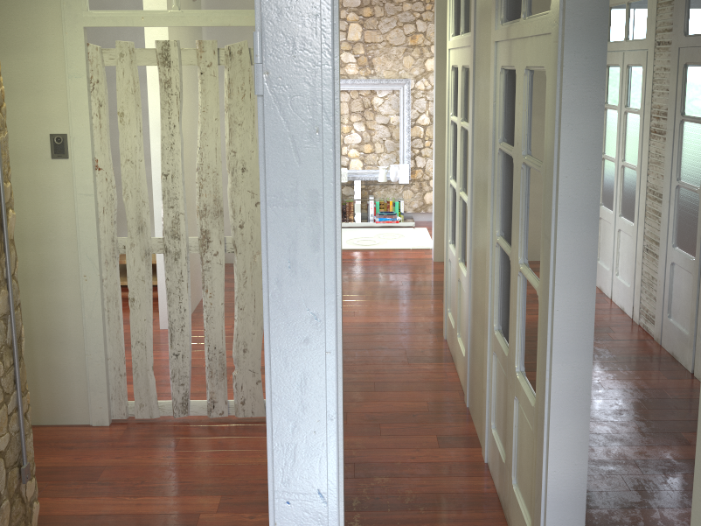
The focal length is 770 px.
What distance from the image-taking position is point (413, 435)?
14.1ft

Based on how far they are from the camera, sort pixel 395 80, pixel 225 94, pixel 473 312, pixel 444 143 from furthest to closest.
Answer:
pixel 395 80 → pixel 444 143 → pixel 473 312 → pixel 225 94

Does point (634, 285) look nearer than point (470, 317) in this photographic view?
No

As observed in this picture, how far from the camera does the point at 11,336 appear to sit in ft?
9.80

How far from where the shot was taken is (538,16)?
2.69 metres

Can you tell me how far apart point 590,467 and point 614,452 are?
0.22 m

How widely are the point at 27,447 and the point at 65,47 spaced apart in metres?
2.00

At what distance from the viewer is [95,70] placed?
4.00 m

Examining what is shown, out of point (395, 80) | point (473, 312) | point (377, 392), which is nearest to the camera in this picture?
point (473, 312)

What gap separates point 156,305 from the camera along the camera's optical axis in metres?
6.57

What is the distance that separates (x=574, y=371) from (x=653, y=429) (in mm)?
2005

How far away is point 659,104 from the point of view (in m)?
5.41

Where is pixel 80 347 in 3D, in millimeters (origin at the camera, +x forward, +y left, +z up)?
(4356, 1487, -458)

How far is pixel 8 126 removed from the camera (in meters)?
4.05

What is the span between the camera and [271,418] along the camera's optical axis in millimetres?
1392

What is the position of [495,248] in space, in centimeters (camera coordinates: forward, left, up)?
(364, -68, 7)

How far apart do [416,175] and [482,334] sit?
5.87 metres

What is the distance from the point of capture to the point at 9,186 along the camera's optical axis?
2.92m

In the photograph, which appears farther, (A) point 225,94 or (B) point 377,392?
(B) point 377,392

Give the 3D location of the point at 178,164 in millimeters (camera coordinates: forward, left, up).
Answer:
(4128, 918, 529)

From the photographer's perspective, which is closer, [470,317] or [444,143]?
[470,317]

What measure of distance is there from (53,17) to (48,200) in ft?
3.15

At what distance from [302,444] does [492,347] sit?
2512 mm
